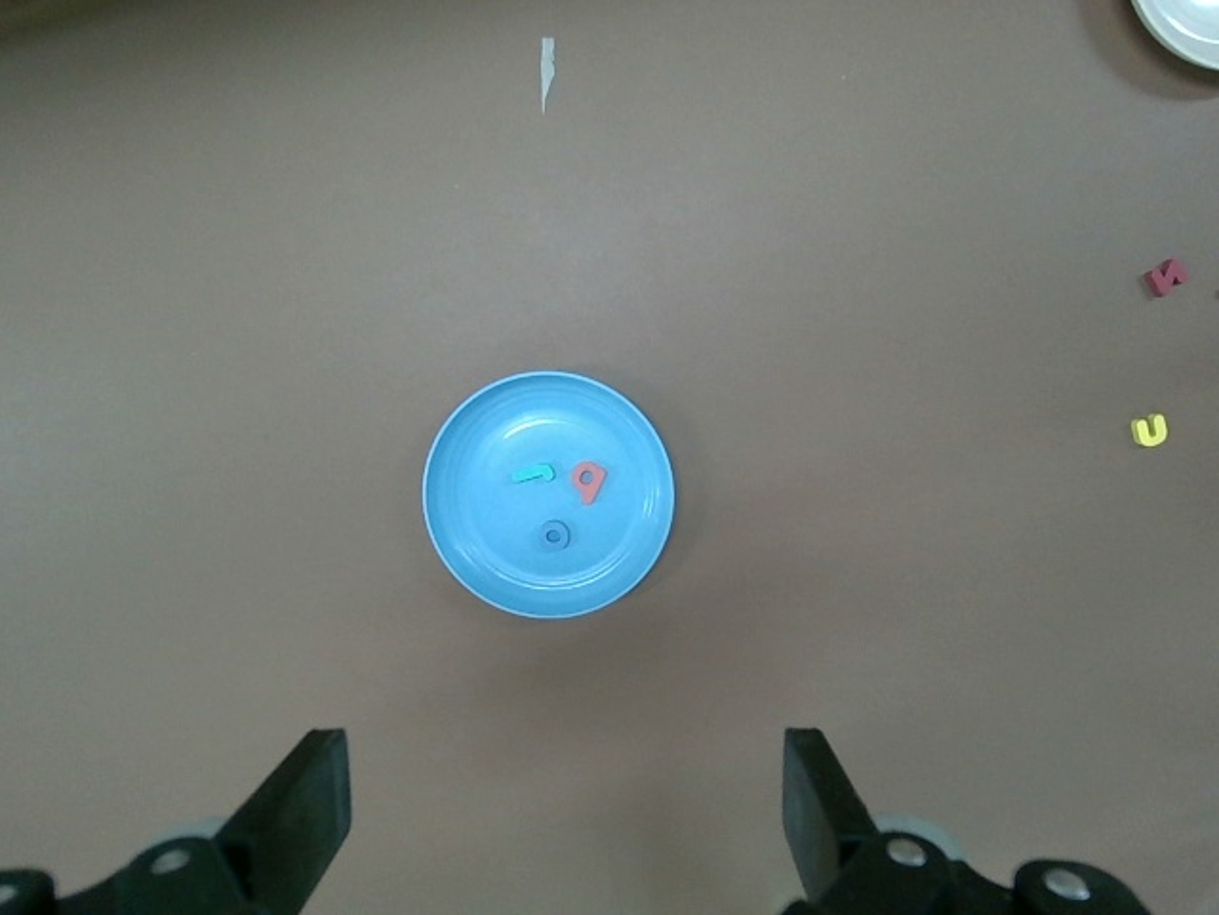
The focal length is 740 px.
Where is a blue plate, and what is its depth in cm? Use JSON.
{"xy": [547, 477], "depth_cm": 59.5}
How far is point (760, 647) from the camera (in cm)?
62.4
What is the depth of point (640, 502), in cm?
59.5
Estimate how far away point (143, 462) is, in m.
0.60
